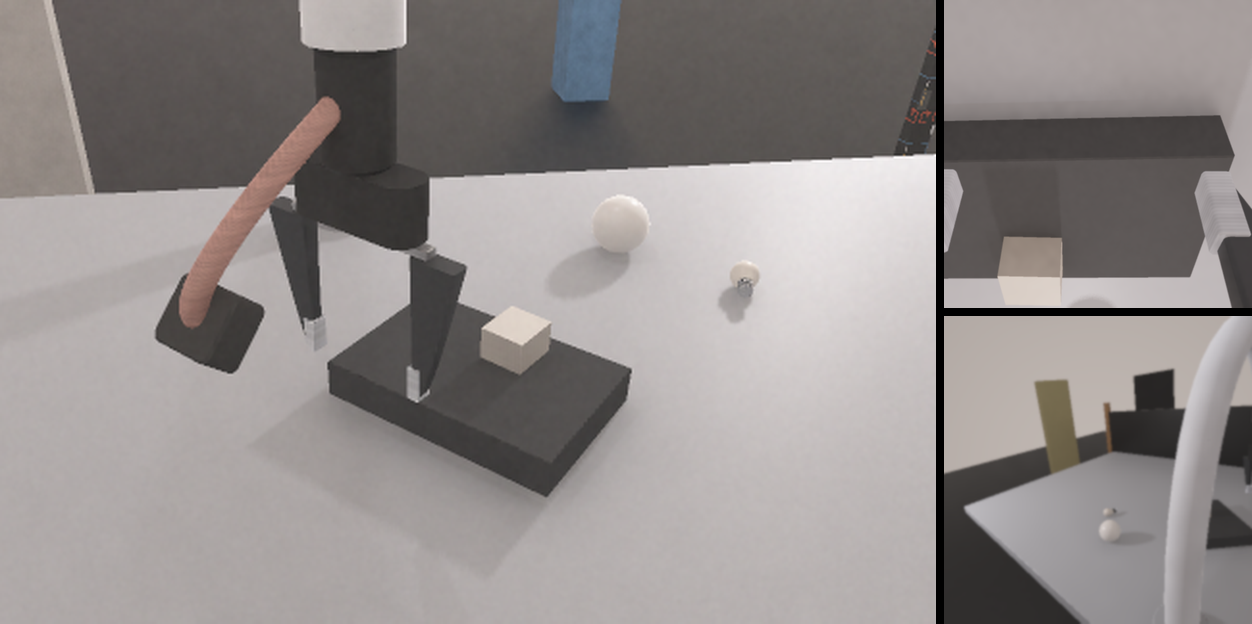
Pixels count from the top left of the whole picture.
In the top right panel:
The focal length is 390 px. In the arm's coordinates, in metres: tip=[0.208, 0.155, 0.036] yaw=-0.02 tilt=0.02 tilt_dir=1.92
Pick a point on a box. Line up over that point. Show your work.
Box: at (1062, 188)
Where the gripper would land: (1080, 47)
Offset right in the image ≈ -0.010 m
Offset up in the image ≈ -0.065 m
Image right, in the arm's axes = (cos(yaw), sin(yaw)) = (cos(-0.02), sin(-0.02)) = (1.000, -0.020)
Image up, in the arm's axes = (-sin(yaw), cos(yaw)) = (0.020, 1.000)
Move = offset right × image right + offset up × image up = -0.010 × (1.000, -0.020) + (-0.065) × (0.020, 1.000) = (-0.011, -0.065) m
New position = tip + move = (0.208, 0.155) + (-0.011, -0.065) = (0.197, 0.090) m
Length of the move = √((-0.011)² + (-0.065)²) = 0.066 m
Already lined up (within 0.02 m)? 0.066 ≥ 0.02, so no
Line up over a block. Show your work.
Block: at (1031, 271)
Where the gripper would land: (1080, 47)
Offset right in the image ≈ -0.028 m
Offset up in the image ≈ -0.115 m
Image right, in the arm's axes = (cos(yaw), sin(yaw)) = (cos(-0.02), sin(-0.02)) = (1.000, -0.020)
Image up, in the arm's axes = (-sin(yaw), cos(yaw)) = (0.020, 1.000)
Move = offset right × image right + offset up × image up = -0.028 × (1.000, -0.020) + (-0.115) × (0.020, 1.000) = (-0.030, -0.114) m
New position = tip + move = (0.208, 0.155) + (-0.030, -0.114) = (0.178, 0.041) m
Length of the move = √((-0.030)² + (-0.114)²) = 0.118 m
Already lined up (within 0.02 m)? 0.118 ≥ 0.02, so no
